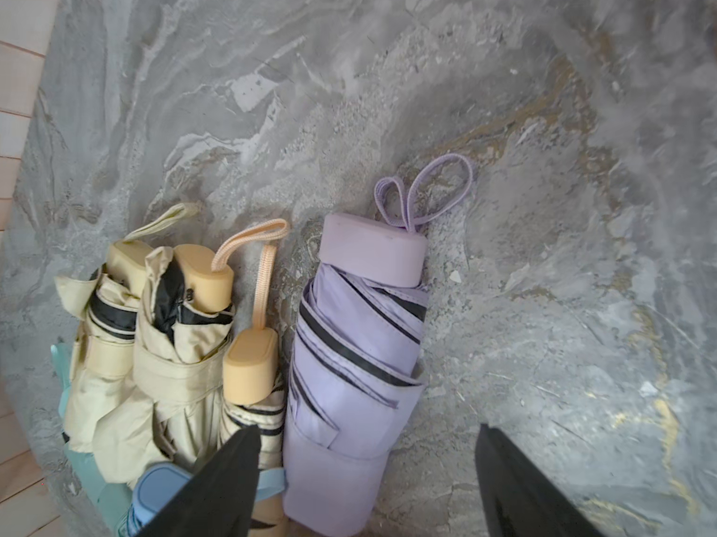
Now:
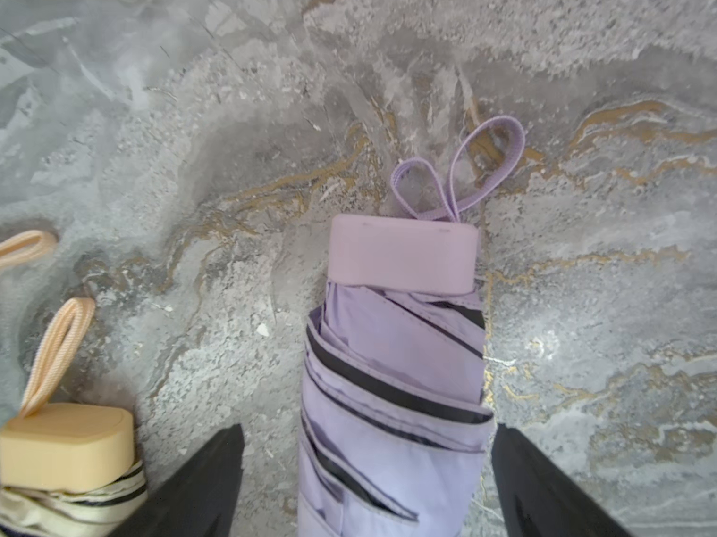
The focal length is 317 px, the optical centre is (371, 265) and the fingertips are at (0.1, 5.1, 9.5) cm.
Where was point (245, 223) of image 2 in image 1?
[440, 177]
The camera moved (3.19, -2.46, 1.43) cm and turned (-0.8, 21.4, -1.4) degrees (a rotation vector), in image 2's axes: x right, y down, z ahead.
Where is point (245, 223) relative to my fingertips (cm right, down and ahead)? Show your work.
Same point in image 1: (440, 177)
Lens distortion: small
Corrected for the turn = (440, 177) rotated by (0.8, -21.4, 1.4) degrees = (322, 173)
Disparity in x = 322 - 245 = 77 px
Pixels from centre = 322 - 371 = -49 px
Depth = (focal length · move right - pixels from centre · move ahead) / disparity = (317 · 3.19 - (-49) · 1.43) / 77 = (1011.23 - (-70.07)) / 77 = 1081.3 / 77 = 14.0 cm
Right of the camera ≈ -5.5 cm
Down from the camera ≈ -1.7 cm
Offset = (right, down, depth) - fingertips = (-5.5, -1.7, 14.0) - (0.1, 5.1, 9.5) = (-5.6, -6.8, 4.5) cm
Between the fingers? no
